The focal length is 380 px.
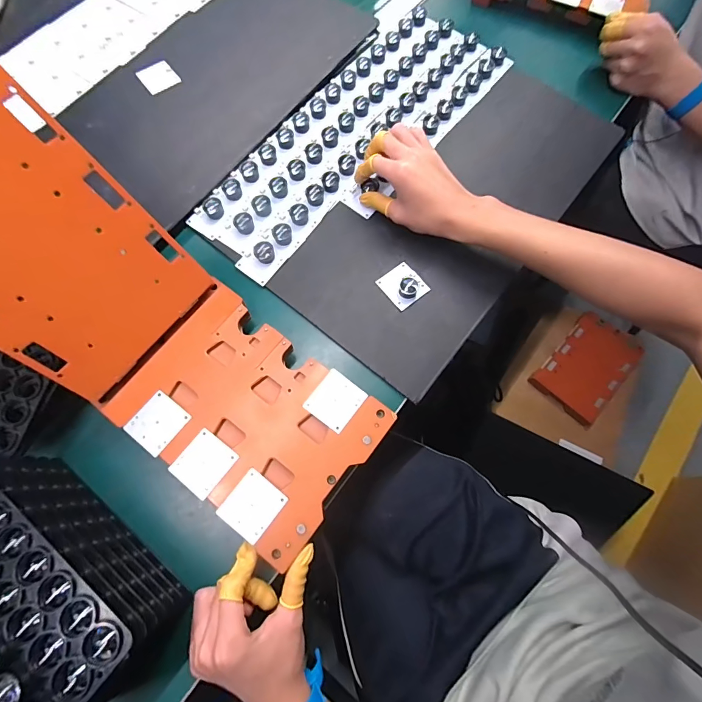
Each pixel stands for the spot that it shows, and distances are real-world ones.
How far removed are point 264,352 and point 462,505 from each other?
0.308m

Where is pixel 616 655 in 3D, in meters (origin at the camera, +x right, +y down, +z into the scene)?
(0.256, 0.293, 0.365)

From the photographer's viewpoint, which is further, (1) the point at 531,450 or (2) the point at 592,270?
(1) the point at 531,450

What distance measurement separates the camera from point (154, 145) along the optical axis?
48.3 cm

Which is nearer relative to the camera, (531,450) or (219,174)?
(219,174)

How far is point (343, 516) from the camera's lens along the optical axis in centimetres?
48.6

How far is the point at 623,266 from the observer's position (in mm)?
348

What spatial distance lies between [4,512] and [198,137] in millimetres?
454

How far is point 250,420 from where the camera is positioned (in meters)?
0.361

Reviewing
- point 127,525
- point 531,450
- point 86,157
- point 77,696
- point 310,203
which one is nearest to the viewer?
point 77,696

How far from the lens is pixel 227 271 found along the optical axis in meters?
0.440

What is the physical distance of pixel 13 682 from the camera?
230 millimetres

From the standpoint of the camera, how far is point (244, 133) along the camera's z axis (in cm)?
49.7

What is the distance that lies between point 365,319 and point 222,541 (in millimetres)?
272

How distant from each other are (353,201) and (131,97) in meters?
0.334

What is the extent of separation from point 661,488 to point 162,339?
4.236 feet

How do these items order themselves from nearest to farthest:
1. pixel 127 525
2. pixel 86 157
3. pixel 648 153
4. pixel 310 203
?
pixel 86 157
pixel 127 525
pixel 310 203
pixel 648 153

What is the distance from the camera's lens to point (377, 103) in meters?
0.520

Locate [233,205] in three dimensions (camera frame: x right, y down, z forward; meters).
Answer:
(-0.144, -0.178, 0.464)

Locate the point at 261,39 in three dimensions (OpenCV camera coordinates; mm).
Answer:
(-126, -441, 536)

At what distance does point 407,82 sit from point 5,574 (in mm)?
675

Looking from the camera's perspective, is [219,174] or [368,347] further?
[219,174]

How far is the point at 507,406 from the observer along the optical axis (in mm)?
1001
